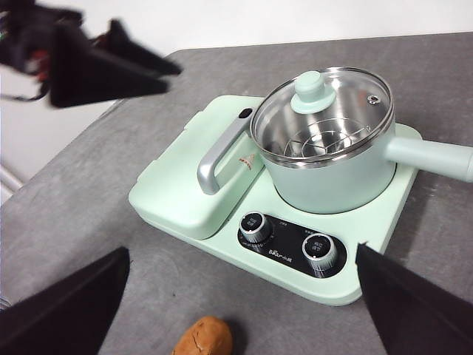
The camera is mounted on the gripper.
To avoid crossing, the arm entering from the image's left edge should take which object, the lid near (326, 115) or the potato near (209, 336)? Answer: The potato
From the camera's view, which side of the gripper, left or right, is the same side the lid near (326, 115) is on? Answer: Right
